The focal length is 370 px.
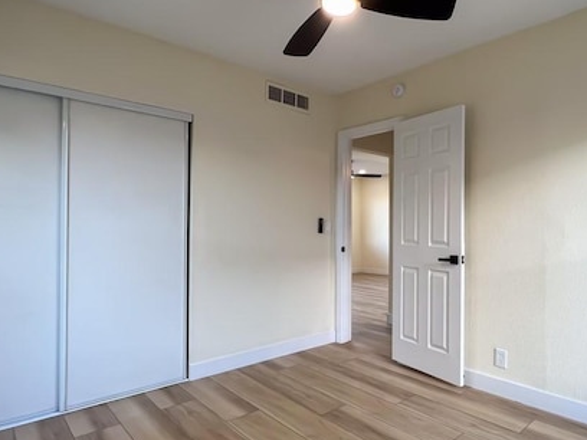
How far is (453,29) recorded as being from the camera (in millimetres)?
2388

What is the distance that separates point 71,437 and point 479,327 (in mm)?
2631

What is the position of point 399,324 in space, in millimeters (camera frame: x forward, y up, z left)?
(3122, -905, -930)

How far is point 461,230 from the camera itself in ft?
8.40

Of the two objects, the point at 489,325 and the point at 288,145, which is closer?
the point at 489,325

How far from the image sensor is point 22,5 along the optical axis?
2464 mm

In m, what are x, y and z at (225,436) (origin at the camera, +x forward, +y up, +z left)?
(2.20, -1.23, 0.37)

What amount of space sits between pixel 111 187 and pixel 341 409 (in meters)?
2.13

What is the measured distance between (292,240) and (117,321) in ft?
4.99

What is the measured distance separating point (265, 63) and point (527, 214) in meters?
2.36

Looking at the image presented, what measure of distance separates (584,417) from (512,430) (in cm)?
48

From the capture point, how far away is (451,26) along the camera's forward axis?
236 centimetres

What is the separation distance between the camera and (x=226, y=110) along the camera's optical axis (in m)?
3.20

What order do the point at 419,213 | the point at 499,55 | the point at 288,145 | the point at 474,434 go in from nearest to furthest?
the point at 474,434
the point at 499,55
the point at 419,213
the point at 288,145

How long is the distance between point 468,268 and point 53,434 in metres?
2.79

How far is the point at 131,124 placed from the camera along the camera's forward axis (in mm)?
2820

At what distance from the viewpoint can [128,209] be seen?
2.80m

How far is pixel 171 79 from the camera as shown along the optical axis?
2963mm

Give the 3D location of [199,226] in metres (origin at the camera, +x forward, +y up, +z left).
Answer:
(3.07, -0.05, 0.71)

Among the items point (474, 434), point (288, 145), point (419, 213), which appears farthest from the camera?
point (288, 145)

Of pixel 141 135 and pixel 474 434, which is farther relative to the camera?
pixel 141 135

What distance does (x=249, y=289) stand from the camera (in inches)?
131
